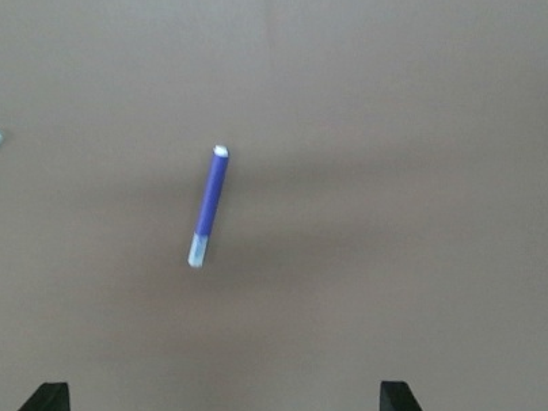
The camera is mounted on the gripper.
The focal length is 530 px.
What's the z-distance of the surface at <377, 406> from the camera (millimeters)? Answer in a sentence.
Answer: In camera coordinates, the surface at <377, 406> has a depth of 630 millimetres.
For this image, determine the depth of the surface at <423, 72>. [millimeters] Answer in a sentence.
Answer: From the viewpoint of this photo, the surface at <423, 72> is 527 millimetres away.
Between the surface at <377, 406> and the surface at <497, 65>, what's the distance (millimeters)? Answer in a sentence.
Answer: In the real scene, the surface at <377, 406> and the surface at <497, 65> are separated by 405 millimetres, point to point.
